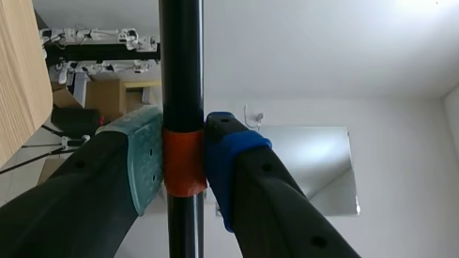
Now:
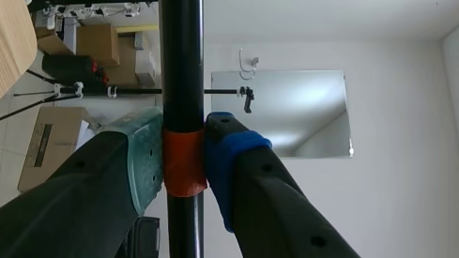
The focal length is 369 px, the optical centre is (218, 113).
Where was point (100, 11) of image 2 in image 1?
[111, 67]
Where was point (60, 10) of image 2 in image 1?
[72, 66]
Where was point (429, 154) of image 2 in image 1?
[438, 213]
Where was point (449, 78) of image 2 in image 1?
[452, 135]
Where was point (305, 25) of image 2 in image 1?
[308, 83]
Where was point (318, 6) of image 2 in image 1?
[320, 64]
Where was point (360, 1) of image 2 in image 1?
[361, 60]
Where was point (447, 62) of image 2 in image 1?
[449, 119]
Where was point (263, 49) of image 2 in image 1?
[267, 105]
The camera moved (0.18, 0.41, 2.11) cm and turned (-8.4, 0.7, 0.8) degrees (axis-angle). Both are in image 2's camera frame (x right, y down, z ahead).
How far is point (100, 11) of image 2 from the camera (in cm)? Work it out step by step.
Match in image 1: (111, 67)
Lens distortion: small
Without the rotation = (111, 67) rotated by (8.4, -0.7, -0.8) degrees = (102, 12)
Disparity in x = 102 - 100 = 2 px, too small to triangulate
Estimated depth ~ 185.1 cm
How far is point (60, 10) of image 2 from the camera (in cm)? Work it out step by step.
Match in image 1: (72, 66)
Lens distortion: small
Without the rotation = (72, 66) rotated by (8.4, -0.7, -0.8) degrees = (61, 11)
Disparity in x = 61 - 60 = 1 px, too small to triangulate
Estimated depth ~ 185.9 cm
